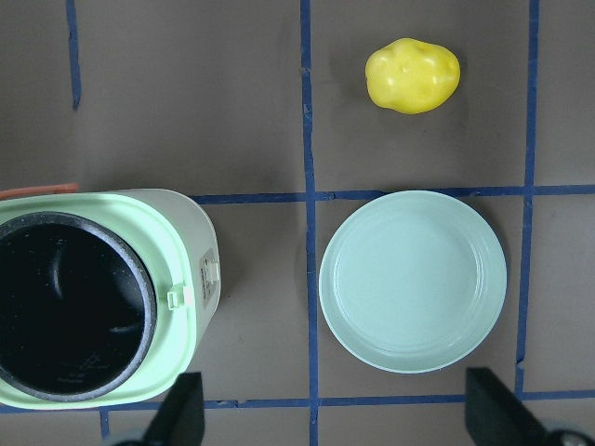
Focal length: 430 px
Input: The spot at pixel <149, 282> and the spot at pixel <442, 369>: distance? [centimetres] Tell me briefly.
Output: About 35.7cm.
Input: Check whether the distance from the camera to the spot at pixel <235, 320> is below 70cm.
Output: yes
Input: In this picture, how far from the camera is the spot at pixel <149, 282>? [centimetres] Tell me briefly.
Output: About 29.9cm from the camera.
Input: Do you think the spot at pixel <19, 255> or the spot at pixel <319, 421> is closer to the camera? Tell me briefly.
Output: The spot at pixel <19, 255>, I think.
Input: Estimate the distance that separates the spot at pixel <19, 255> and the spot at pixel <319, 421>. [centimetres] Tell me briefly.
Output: About 36.1cm apart.
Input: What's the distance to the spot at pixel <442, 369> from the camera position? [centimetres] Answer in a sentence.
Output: It's roughly 49.6cm from the lens.
